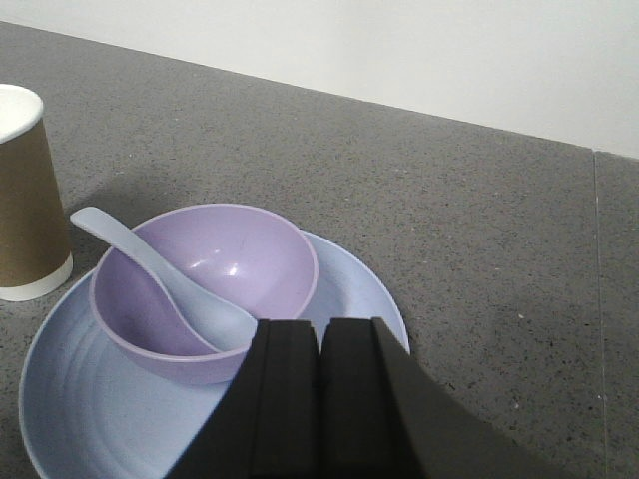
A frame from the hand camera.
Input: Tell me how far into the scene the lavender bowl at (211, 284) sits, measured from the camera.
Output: 35.4 centimeters
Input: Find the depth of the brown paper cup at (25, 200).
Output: 31.4 centimeters
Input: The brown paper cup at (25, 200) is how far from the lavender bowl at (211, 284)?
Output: 12.9 centimeters
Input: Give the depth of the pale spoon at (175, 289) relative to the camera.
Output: 32.2 centimeters
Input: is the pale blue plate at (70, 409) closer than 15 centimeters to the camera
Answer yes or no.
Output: no
